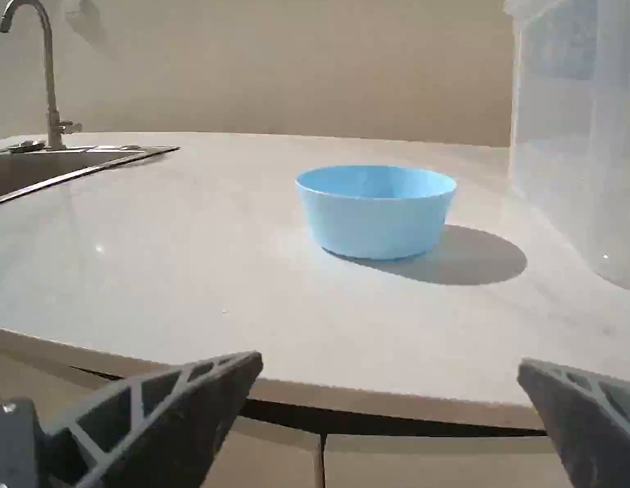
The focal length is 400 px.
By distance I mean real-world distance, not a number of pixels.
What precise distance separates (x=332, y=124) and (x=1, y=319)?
1.053m

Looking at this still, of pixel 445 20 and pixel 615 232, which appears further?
pixel 445 20

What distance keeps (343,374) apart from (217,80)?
118.4 cm

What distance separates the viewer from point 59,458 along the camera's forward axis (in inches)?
2.56

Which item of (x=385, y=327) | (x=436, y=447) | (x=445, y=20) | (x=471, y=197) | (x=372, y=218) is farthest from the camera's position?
(x=445, y=20)

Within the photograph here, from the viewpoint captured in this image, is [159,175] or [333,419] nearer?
[333,419]

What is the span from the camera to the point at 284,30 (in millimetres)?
1092

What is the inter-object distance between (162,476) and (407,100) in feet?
3.778

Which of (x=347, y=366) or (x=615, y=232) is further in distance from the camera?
(x=615, y=232)

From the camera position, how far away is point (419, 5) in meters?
0.996

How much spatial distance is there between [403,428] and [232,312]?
0.351 ft

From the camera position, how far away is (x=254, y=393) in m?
0.164

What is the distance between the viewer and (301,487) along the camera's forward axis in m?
0.161

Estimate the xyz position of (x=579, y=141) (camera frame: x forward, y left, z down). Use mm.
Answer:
(257, -191, -77)

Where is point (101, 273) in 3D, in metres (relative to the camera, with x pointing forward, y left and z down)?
(0.266, 0.138, 0.019)

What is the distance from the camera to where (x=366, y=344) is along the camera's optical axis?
18.1 cm

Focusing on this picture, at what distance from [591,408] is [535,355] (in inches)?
4.14

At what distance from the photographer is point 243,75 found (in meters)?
1.159

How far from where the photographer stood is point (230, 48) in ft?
3.736

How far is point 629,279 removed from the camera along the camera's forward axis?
0.214m

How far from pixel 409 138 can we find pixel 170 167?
74.3cm

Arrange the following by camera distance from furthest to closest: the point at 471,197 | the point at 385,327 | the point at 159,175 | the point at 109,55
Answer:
the point at 109,55 > the point at 159,175 > the point at 471,197 > the point at 385,327

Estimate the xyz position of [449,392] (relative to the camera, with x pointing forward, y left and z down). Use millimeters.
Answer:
(147, -51, 58)
